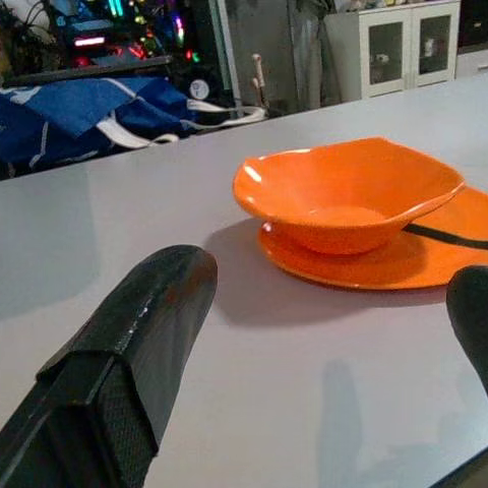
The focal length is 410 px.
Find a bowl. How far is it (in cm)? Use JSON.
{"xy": [342, 198], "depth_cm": 41.5}
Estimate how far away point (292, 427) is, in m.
0.22
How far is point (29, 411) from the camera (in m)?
0.06
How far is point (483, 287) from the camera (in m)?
0.09
